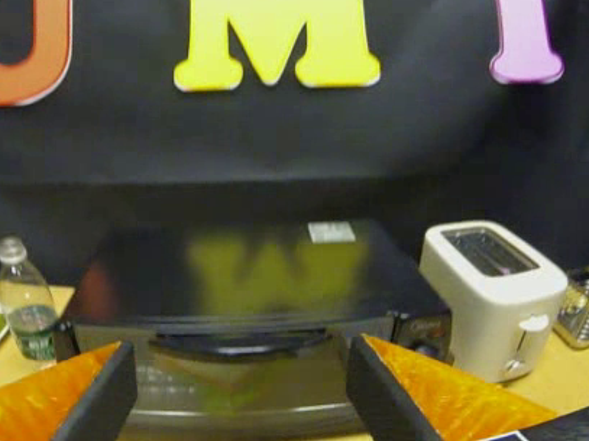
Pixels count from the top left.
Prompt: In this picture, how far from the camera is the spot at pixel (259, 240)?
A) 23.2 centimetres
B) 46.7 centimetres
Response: B

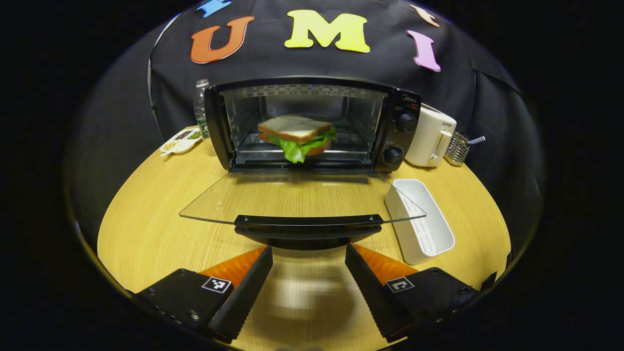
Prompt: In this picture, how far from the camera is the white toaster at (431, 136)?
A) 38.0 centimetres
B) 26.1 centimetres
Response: B

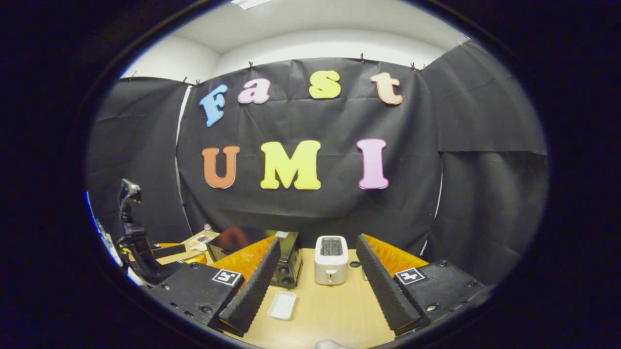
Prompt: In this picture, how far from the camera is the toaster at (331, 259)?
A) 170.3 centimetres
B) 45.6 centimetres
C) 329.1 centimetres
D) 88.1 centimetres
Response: B

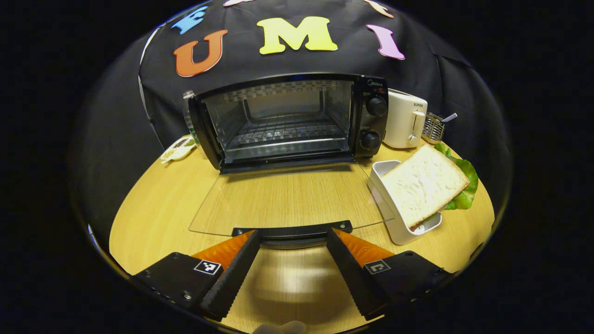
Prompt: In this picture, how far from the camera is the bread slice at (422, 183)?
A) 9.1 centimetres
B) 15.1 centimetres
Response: B

